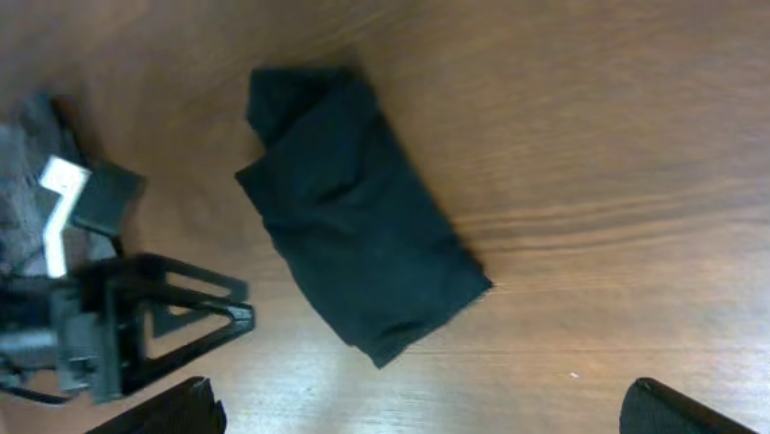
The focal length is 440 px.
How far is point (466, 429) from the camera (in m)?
0.345
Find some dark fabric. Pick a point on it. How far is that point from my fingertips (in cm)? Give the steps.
Where the fingertips would meet: at (419, 401), depth ≈ 9.5 cm
Dark fabric: at (387, 271), depth ≈ 33.3 cm
Forward = object depth - fingertip depth = 33.3 - 9.5 = 23.8 cm
Right of the fingertips ≈ -2.5 cm
Down from the fingertips ≈ -1.2 cm
Straight-line distance = √(forward² + right² + down²) = √(23.8² + (-2.5)² + (-1.2)²) = 24.0 cm
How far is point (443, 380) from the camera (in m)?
0.344
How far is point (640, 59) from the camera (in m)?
0.240
